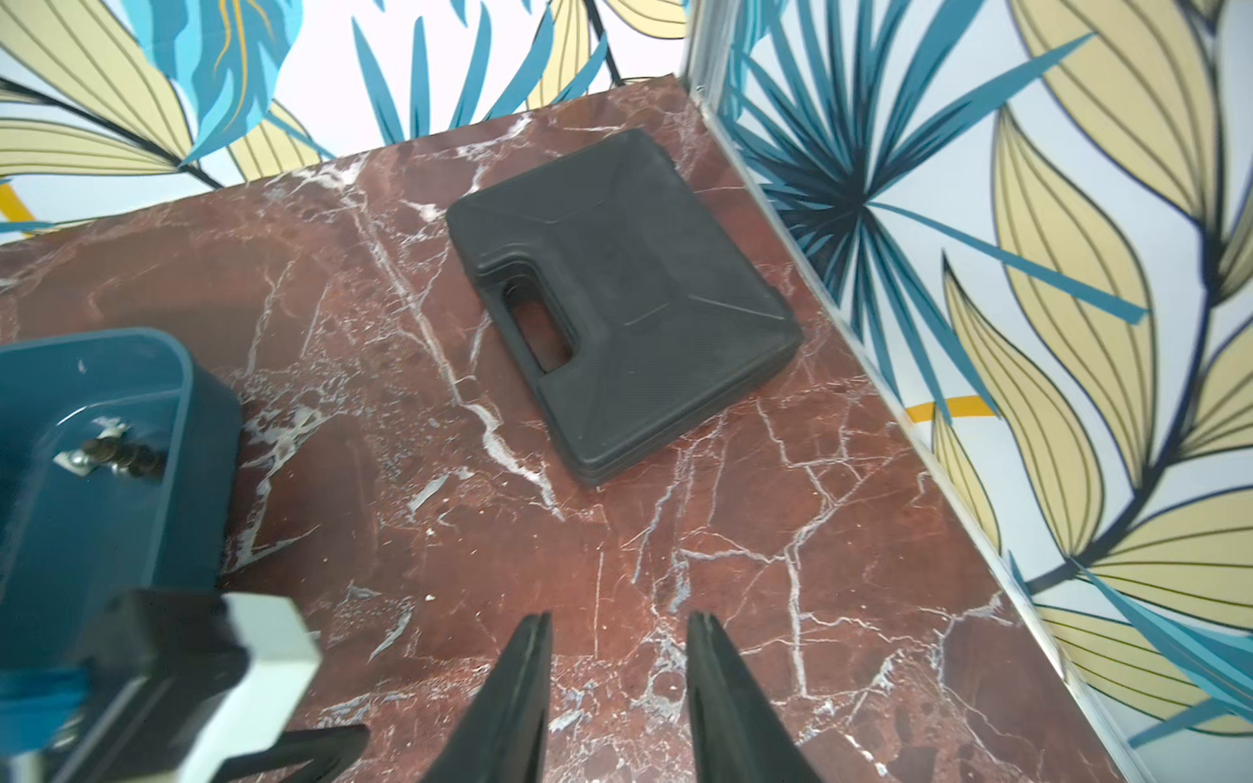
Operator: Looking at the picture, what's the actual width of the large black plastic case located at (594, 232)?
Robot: Probably around 7.2 inches.
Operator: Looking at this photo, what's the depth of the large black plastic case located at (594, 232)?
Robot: Roughly 13.2 inches.
